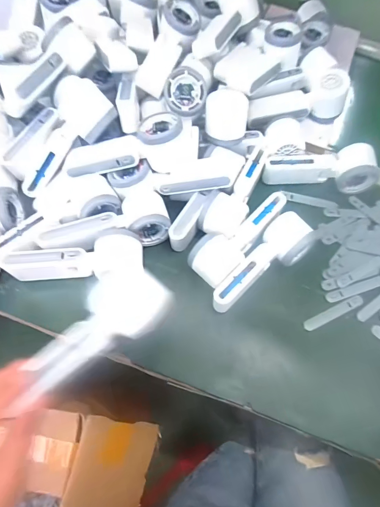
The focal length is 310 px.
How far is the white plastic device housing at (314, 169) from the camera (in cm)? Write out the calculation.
Edge pixels: (262, 182), (377, 164)
True size ≈ 17.8 cm
Size in pixels = √((377 - 262)² + (182 - 164)²) = 116 px
Depth = focal length × true size / size in pixels = 310 × 17.8 / 116 = 47.6 cm
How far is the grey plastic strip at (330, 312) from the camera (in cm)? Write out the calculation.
Edge pixels: (304, 329), (362, 298)
True size ≈ 8.9 cm
Size in pixels = √((362 - 304)² + (329 - 298)²) = 66 px
Depth = focal length × true size / size in pixels = 310 × 8.9 / 66 = 41.8 cm
